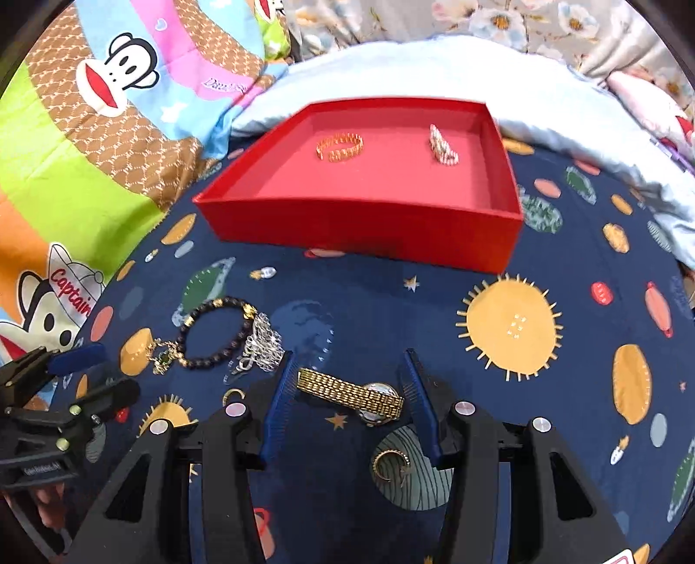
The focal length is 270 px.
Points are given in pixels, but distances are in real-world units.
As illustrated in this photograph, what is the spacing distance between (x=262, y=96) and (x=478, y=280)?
0.555m

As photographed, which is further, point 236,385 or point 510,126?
point 510,126

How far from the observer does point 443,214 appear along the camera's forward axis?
0.442 ft

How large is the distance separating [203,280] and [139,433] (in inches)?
5.57

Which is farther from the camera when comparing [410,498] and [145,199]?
[145,199]

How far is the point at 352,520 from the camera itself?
9.7cm

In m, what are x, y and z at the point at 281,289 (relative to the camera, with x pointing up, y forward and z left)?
(0.002, 0.184, 0.047)

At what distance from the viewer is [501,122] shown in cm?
24.9

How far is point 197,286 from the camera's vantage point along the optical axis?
0.671 feet

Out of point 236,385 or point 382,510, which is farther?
point 236,385

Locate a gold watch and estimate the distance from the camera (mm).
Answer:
(352, 395), 131 mm

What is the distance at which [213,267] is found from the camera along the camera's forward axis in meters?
0.213

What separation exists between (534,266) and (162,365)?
0.938 feet

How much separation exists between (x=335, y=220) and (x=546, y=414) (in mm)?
172

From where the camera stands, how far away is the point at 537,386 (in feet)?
0.376

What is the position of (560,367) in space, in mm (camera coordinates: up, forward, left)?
(-44, 116, -123)

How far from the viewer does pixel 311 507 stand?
103 mm

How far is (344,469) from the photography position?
114 millimetres
